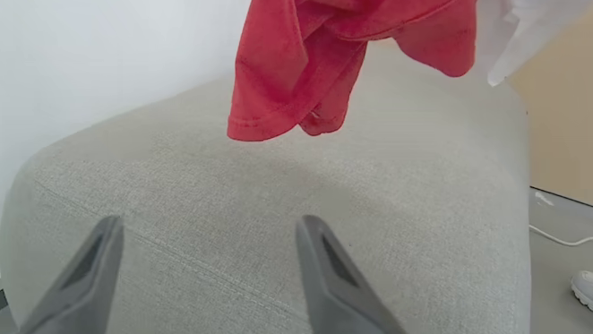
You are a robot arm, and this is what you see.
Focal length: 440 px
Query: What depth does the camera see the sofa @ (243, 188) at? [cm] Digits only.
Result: 43.1
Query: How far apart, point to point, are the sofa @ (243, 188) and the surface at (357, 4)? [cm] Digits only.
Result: 21.4
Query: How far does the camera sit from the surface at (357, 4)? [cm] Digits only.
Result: 27.3
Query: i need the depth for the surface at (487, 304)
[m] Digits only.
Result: 0.383
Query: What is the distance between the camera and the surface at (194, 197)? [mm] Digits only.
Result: 407
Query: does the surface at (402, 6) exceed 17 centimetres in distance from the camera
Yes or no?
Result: yes
